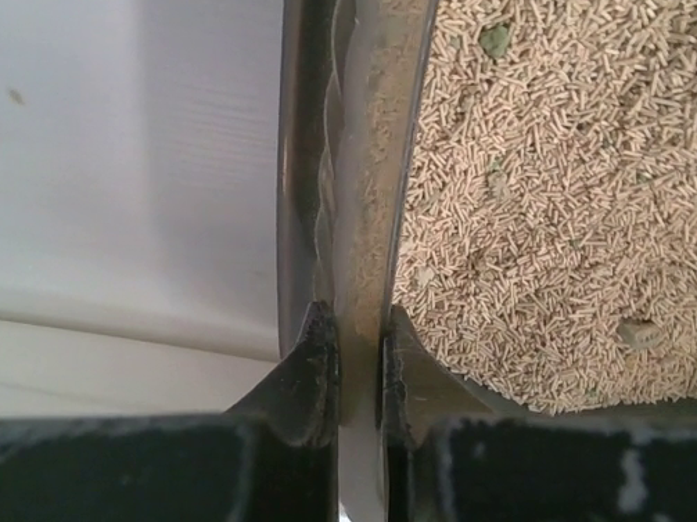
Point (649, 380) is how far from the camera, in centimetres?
23.9 cm.

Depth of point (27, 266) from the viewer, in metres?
0.246 m.

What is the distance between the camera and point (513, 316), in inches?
9.1 in.

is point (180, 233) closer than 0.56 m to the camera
Yep.

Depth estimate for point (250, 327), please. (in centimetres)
26.7 cm.

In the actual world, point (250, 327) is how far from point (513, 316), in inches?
4.9 in.

